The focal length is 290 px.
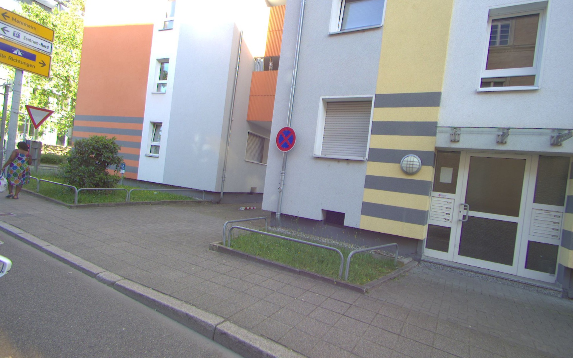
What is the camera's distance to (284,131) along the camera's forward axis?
7165 millimetres

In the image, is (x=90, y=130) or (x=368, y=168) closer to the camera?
(x=368, y=168)

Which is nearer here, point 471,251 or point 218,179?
point 471,251

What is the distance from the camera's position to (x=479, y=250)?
5.59m

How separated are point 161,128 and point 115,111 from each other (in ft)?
9.05

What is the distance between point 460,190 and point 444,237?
938mm

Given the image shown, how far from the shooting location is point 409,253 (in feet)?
19.5

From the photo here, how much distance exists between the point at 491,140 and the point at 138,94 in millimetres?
14177

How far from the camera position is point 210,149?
12.0 meters

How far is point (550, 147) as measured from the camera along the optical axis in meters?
4.87

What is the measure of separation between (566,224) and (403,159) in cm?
281

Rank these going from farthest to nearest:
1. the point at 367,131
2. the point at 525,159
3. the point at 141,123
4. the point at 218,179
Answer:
the point at 141,123
the point at 218,179
the point at 367,131
the point at 525,159

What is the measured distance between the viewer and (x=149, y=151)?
539 inches

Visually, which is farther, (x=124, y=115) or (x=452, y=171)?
(x=124, y=115)

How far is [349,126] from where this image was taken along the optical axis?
22.5ft

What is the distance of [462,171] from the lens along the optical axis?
5.80 meters

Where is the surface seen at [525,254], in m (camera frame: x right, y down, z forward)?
(4.24, 1.15, 5.25)

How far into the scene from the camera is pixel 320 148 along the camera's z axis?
7103mm

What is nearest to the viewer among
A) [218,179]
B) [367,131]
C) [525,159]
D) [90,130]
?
[525,159]

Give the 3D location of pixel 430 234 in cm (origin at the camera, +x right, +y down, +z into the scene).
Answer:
(295, 94, 607)

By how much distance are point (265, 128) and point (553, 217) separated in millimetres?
11625

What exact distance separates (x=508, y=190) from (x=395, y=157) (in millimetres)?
3445

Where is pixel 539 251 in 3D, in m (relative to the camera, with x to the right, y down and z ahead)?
(4.44, 1.10, 5.20)
